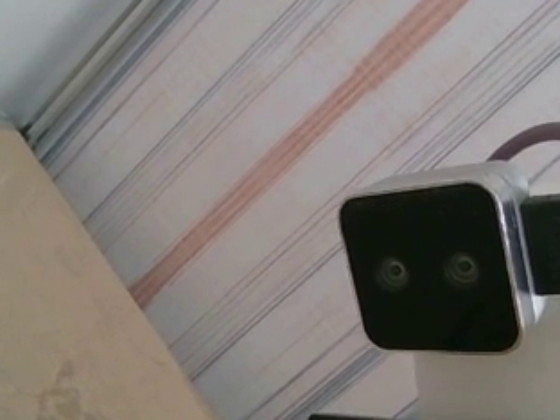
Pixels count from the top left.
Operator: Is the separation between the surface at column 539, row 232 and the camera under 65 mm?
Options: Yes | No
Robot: No
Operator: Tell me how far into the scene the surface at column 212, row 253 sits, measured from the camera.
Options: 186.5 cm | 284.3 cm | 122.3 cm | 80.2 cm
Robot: 80.2 cm
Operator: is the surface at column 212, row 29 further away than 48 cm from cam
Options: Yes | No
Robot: Yes
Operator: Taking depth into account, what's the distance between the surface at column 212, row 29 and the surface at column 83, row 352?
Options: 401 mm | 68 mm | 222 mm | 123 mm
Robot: 401 mm
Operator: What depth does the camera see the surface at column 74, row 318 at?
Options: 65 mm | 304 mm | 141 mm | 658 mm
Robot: 658 mm
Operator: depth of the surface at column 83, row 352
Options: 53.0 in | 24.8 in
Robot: 24.8 in
